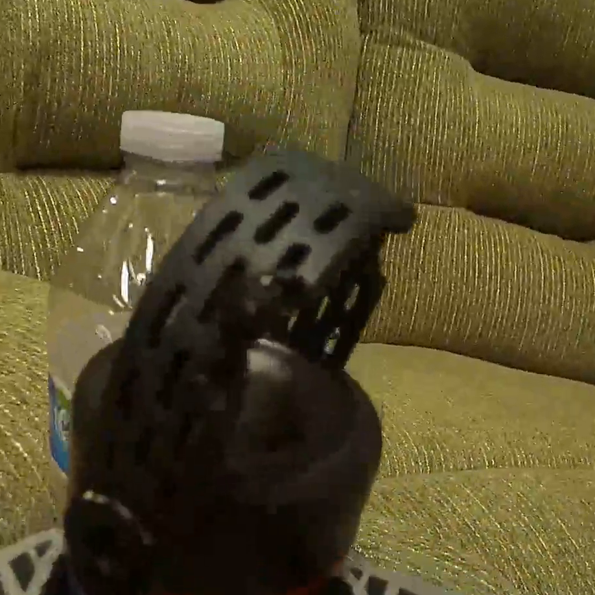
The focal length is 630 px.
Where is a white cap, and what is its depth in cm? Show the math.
Position in the image: (171, 137)
Endpoints: (120, 131), (223, 143)
Apparent size = √((223 - 120)² + (143 - 131)²) = 104 px
Real size ≈ 2.7 cm
Depth = focal length · real size / apparent size = 630 · 2.7 / 104 = 16.4 cm
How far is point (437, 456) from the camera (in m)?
0.543
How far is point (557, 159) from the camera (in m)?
0.826
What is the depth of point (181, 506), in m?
0.090
